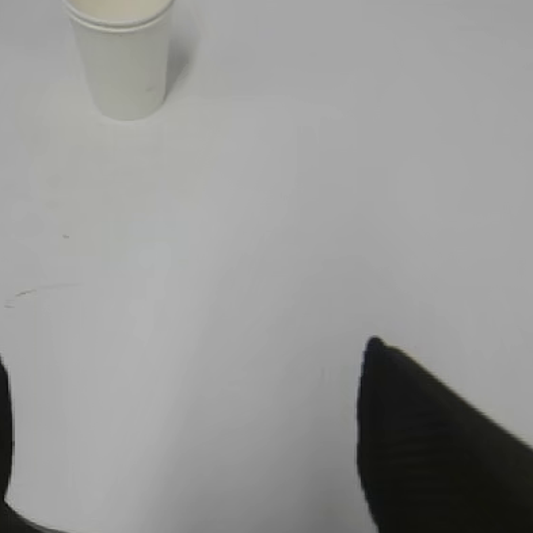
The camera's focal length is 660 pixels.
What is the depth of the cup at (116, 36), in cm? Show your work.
True span: about 5.9 cm
Edges: (76, 36), (170, 36)
Apparent span = 170 - 76 = 94 px
Depth = focal length * true span / apparent span = 660 * 5.9 / 94 = 41.4 cm
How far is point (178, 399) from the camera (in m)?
0.361
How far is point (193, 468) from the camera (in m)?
0.341
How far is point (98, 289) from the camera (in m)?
0.398
